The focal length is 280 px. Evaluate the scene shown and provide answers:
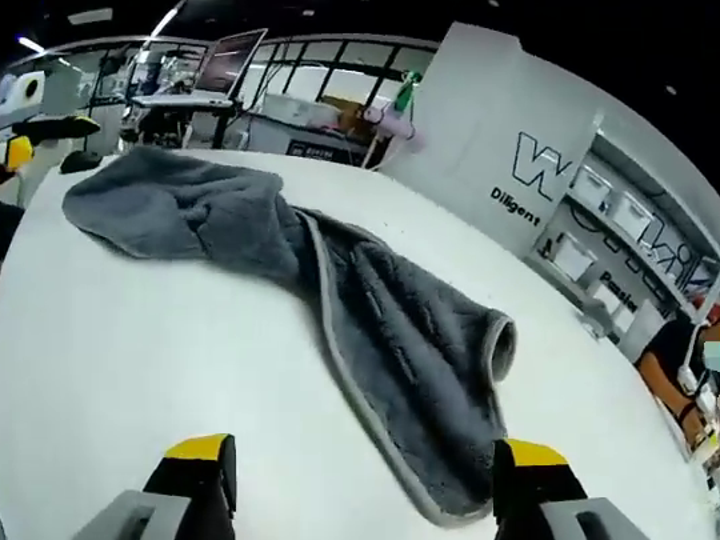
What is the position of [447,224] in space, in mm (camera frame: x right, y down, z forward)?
(248, -134, 772)

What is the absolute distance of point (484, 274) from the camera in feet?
1.718

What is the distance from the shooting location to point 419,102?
239.4cm

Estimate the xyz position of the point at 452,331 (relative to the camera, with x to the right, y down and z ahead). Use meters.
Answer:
(0.078, 0.051, 0.223)

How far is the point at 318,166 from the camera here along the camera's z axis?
79.3 centimetres

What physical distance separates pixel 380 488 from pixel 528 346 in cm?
32.0

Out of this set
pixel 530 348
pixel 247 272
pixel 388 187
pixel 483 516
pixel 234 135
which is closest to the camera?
pixel 483 516

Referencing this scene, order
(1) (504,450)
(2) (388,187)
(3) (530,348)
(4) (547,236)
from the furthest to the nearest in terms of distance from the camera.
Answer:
(4) (547,236) → (2) (388,187) → (3) (530,348) → (1) (504,450)

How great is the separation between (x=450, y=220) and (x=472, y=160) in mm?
1843

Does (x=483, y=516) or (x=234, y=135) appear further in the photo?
(x=234, y=135)

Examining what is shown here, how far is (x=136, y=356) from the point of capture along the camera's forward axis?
126mm

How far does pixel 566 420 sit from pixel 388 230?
411 millimetres

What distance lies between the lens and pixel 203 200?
238mm

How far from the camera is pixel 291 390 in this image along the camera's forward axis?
157mm

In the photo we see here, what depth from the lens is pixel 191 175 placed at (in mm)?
326

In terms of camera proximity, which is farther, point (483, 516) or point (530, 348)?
point (530, 348)

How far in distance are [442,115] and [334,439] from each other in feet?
9.249

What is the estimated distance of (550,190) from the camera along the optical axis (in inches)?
77.84

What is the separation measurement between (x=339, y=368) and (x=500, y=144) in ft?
8.664

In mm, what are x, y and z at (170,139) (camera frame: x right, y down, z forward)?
(-2042, -1501, 2301)

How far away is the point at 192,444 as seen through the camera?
0.244 feet

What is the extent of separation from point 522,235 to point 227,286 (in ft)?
8.224

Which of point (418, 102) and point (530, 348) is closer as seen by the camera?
point (530, 348)
